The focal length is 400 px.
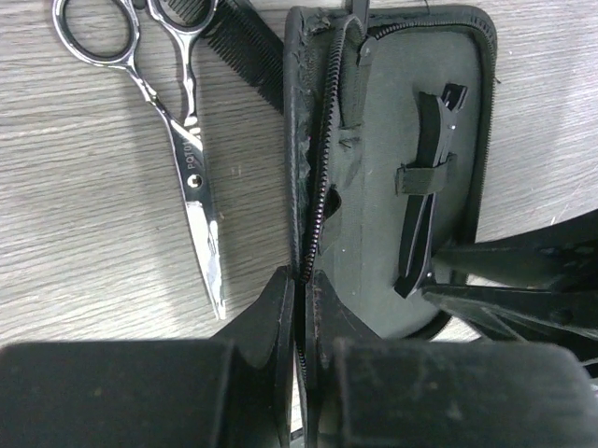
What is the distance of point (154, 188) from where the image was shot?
6.67 inches

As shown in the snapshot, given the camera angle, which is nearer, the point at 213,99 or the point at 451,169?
the point at 213,99

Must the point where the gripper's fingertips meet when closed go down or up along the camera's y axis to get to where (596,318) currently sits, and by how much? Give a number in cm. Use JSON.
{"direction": "down", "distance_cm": 2.3}

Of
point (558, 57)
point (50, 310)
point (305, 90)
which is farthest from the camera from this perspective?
point (558, 57)

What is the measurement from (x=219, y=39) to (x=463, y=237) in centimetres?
19.6

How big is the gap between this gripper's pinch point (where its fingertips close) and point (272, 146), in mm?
67

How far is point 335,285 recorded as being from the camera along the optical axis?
229 millimetres

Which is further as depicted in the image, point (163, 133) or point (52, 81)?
point (163, 133)

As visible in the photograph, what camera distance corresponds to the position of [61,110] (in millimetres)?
143

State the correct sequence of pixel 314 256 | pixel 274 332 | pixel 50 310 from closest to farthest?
pixel 274 332 → pixel 314 256 → pixel 50 310

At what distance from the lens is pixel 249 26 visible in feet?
0.52

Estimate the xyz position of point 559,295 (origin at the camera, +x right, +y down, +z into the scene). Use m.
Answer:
(0.127, 0.035, 0.193)

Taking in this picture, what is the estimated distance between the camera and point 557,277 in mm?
225

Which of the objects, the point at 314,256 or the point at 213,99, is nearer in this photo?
the point at 314,256

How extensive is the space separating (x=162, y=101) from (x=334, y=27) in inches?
2.84

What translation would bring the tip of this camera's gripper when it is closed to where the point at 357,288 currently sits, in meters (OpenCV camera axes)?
(0.036, 0.021, 0.094)

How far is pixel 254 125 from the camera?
17.9 cm

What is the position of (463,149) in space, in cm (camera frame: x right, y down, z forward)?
(9.8, -4.4, 23.7)

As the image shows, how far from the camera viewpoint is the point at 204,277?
19.6cm

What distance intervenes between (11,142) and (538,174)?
318mm

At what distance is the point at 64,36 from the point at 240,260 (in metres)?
0.12

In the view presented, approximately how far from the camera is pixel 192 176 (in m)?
0.17

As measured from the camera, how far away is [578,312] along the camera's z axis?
0.18 metres

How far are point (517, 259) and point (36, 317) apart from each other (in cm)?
24.3

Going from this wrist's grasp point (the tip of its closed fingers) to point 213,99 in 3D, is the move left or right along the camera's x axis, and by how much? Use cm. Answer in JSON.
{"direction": "left", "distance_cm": 3.4}

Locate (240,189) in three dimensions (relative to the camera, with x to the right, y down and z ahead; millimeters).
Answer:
(-27, -16, 188)

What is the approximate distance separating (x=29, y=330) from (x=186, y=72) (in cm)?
12.5
